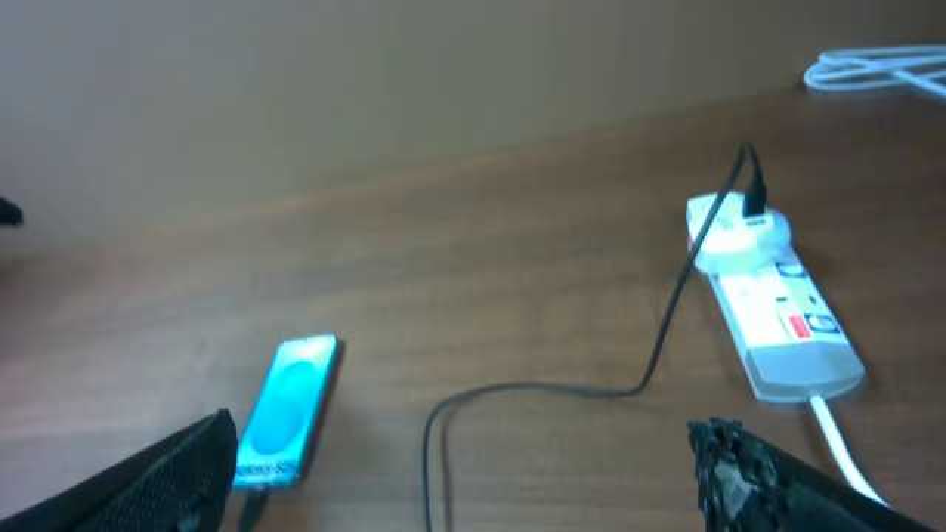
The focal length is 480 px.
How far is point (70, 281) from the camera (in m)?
0.734
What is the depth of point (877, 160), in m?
0.473
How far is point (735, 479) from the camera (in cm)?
8.3
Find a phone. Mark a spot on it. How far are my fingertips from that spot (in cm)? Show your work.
Where the fingertips would meet: pixel (467, 440), depth ≈ 9.5 cm
Phone: pixel (277, 445), depth ≈ 39.9 cm
Ahead = object depth - fingertip depth = 39.9 - 9.5 = 30.4 cm
Right of the fingertips ≈ -16.0 cm
Down from the fingertips ≈ 11.7 cm
Straight-line distance = sqrt(ahead^2 + right^2 + down^2) = sqrt(30.4^2 + (-16.0)^2 + 11.7^2) = 36.3 cm
